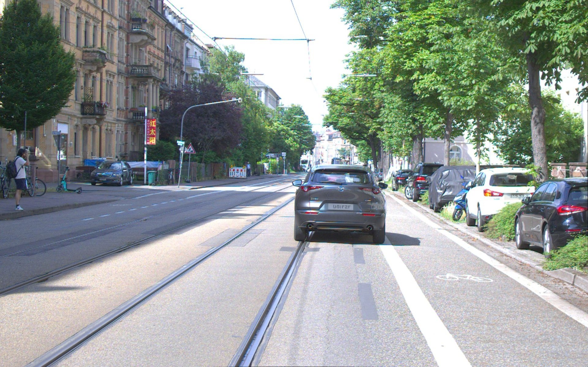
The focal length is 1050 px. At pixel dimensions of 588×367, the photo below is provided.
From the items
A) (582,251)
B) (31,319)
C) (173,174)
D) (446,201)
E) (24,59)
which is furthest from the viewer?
(173,174)

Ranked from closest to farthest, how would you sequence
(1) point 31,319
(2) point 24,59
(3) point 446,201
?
(1) point 31,319 < (3) point 446,201 < (2) point 24,59

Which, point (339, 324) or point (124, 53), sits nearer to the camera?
point (339, 324)

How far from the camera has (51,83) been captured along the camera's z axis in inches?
1877

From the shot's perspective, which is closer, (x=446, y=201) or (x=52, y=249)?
(x=52, y=249)

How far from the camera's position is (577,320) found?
10.9m

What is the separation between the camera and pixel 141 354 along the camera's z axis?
827cm

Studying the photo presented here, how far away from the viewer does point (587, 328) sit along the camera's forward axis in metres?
10.3

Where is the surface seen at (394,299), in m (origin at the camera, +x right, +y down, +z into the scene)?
(1.17, 1.35, 11.95)

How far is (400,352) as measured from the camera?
334 inches

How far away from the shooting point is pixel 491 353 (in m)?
8.62

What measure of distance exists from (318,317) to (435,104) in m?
35.5

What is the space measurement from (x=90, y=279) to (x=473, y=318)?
512cm

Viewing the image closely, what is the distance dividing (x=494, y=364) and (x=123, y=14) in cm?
7453

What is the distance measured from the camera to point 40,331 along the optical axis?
30.3 feet

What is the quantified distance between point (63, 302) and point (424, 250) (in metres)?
9.77

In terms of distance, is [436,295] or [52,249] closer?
[436,295]

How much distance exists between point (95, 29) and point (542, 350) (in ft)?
216

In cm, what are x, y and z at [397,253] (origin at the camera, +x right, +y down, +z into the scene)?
(184, 128, 1825)

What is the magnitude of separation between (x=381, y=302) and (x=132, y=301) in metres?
2.73

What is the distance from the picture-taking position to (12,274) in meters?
13.6

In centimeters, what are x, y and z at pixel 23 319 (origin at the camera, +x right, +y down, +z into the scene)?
(-250, 130, 979)

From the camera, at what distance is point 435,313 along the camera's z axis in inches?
427
